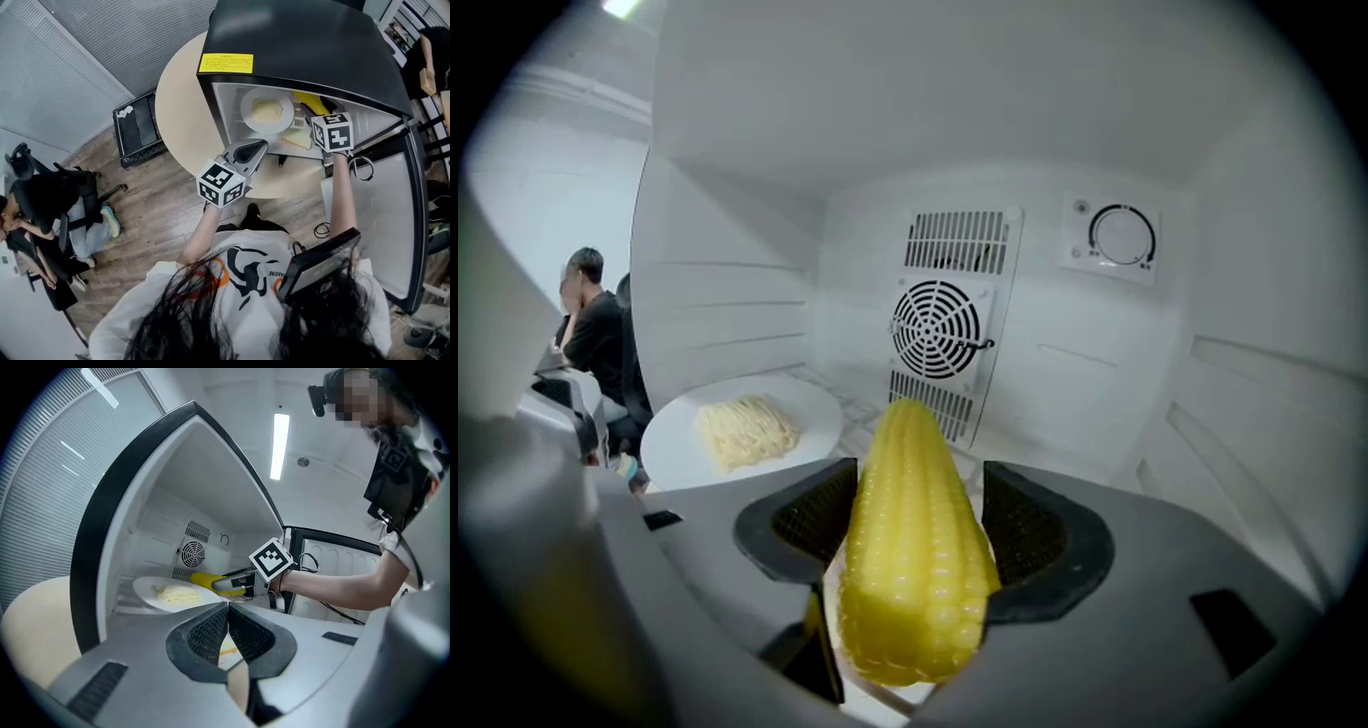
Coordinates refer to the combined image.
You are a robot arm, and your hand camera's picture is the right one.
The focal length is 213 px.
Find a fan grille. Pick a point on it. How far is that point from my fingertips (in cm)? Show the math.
Where the fingertips would meet: at (901, 459), depth ≈ 10.7 cm
Fan grille: at (940, 328), depth ≈ 15.9 cm
Forward = object depth - fingertip depth = 15.9 - 10.7 = 5.2 cm
Right of the fingertips ≈ 2.7 cm
Down from the fingertips ≈ -7.5 cm
Total distance = sqrt(forward^2 + right^2 + down^2) = sqrt(5.2^2 + 2.7^2 + (-7.5)^2) = 9.5 cm
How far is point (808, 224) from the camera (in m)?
0.213
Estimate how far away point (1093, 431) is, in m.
0.113
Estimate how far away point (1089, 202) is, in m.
0.093
